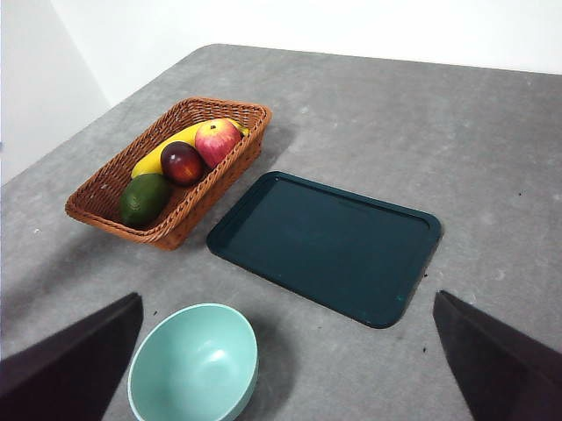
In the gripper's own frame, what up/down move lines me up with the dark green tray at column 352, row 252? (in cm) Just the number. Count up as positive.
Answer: -14.8
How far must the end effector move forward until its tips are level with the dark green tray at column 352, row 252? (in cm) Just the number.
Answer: 31.9
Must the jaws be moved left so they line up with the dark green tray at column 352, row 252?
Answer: No
